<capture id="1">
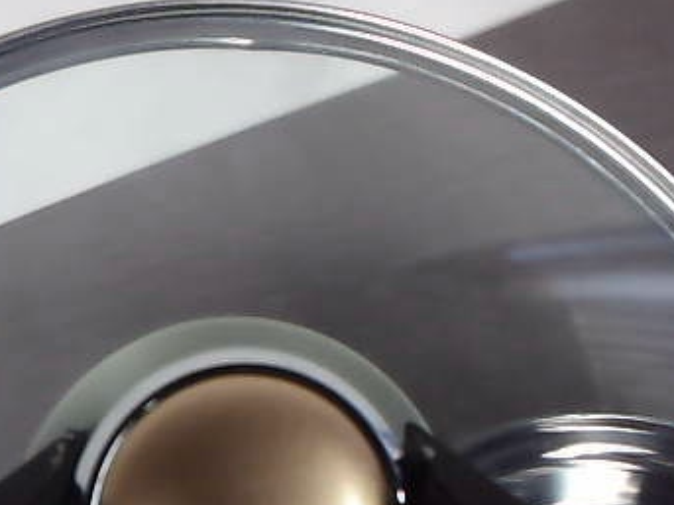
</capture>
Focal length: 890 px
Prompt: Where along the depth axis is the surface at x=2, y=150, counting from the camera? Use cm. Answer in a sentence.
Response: Along the camera's viewing axis, the surface at x=2, y=150 is 65.1 cm out.

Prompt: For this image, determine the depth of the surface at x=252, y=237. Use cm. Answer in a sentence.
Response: Judging by eye, the surface at x=252, y=237 is 65.8 cm from the camera.

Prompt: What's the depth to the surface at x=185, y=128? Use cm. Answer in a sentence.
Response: From the lens, the surface at x=185, y=128 is about 66.4 cm away.

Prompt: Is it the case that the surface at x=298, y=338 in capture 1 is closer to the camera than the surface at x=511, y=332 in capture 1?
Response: Yes

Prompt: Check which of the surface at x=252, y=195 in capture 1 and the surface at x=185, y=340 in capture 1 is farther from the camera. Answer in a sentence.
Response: Measured from the camera, the farther of the surface at x=252, y=195 in capture 1 and the surface at x=185, y=340 in capture 1 is the surface at x=252, y=195 in capture 1.

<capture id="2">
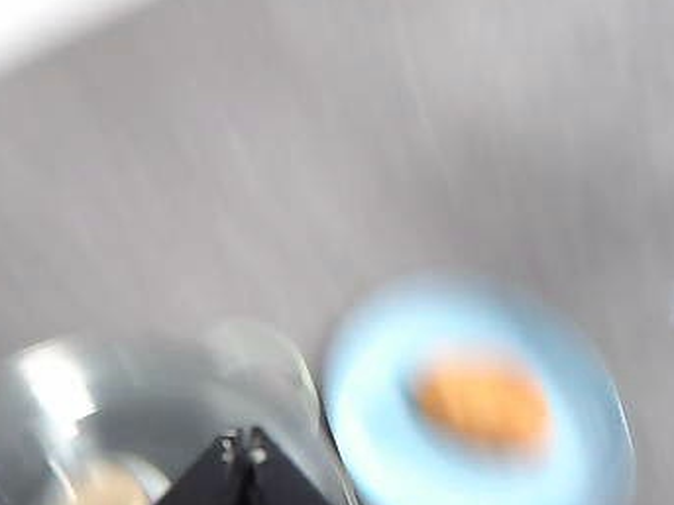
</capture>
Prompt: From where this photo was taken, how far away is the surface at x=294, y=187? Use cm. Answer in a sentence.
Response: The distance between the lens and the surface at x=294, y=187 is 77.7 cm.

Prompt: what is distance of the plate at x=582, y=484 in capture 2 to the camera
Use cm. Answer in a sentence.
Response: The plate at x=582, y=484 in capture 2 lies at roughly 61.0 cm from the camera.

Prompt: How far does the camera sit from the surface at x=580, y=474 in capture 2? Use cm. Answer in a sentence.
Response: The distance between the lens and the surface at x=580, y=474 in capture 2 is 61.5 cm.

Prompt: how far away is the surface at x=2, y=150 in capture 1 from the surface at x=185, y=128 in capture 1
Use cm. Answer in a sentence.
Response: Going straight from the surface at x=185, y=128 in capture 1 to the surface at x=2, y=150 in capture 1 covers 13.8 cm.

